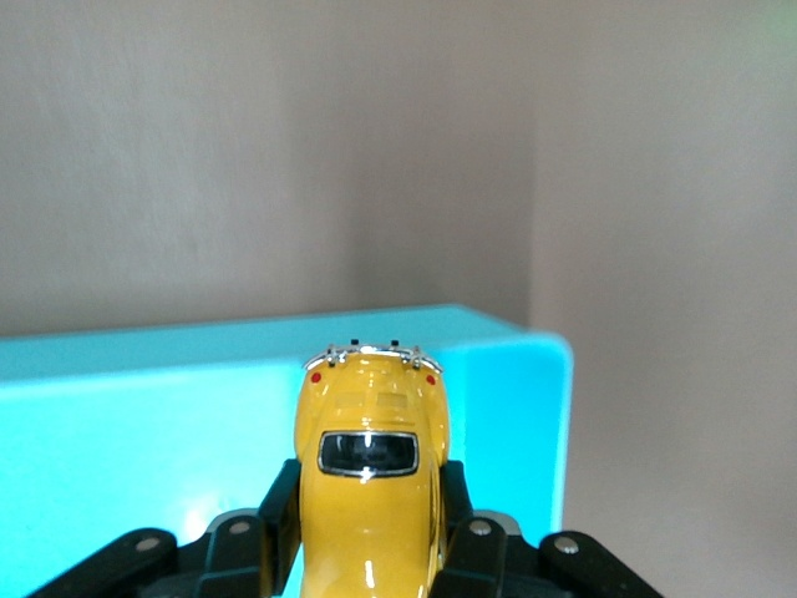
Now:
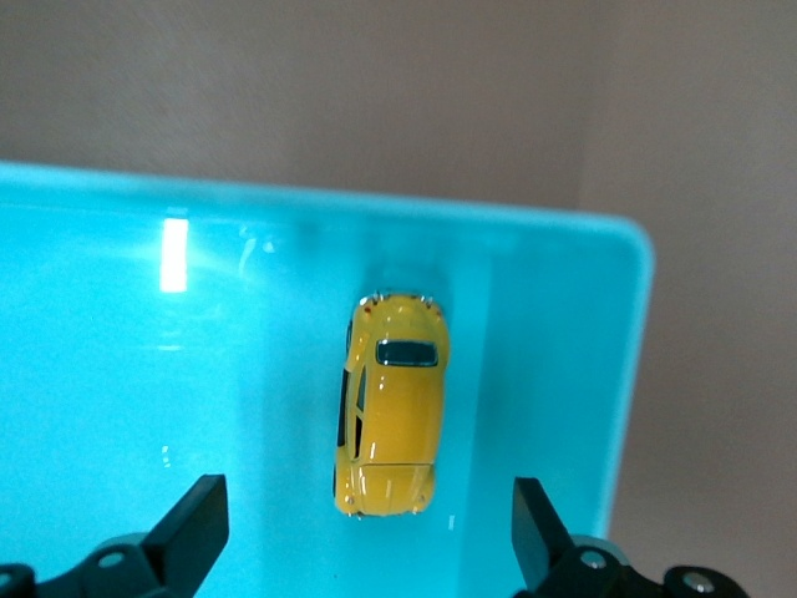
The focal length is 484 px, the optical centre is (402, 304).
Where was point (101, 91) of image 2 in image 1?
[147, 241]
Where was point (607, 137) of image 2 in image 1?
[548, 216]
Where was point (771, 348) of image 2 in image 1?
[697, 359]
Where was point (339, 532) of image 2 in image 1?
hidden
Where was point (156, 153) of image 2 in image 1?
[194, 282]
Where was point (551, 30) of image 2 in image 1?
[494, 140]
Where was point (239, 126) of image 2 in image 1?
[256, 252]
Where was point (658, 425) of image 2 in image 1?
[610, 431]
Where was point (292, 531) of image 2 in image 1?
hidden
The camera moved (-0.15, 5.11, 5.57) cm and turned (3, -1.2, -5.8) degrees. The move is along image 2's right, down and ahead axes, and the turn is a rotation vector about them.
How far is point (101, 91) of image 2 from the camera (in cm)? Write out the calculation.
Match in image 1: (147, 241)
Lens distortion: small
Corrected for the turn = (147, 241) rotated by (-3, 1.2, 5.8) degrees = (168, 243)
Disparity in y = 243 - 91 = 152 px
Pixels from centre = 243 - 304 = -61 px
Depth = (focal length * move down - pixels from centre * move ahead) / disparity = (484 * 5.11 - (-61) * 5.57) / 152 = (2473.24 - (-339.77)) / 152 = 2813.01 / 152 = 18.5 cm
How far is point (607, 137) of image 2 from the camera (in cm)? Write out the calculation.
Match in image 1: (548, 216)
Lens distortion: small
Corrected for the turn = (548, 216) rotated by (-3, 1.2, 5.8) degrees = (565, 257)
Disparity in y = 257 - 137 = 120 px
Pixels from centre = 257 - 304 = -47 px
Depth = (focal length * move down - pixels from centre * move ahead) / disparity = (484 * 5.11 - (-47) * 5.57) / 120 = (2473.24 - (-261.79)) / 120 = 2735.03 / 120 = 22.8 cm
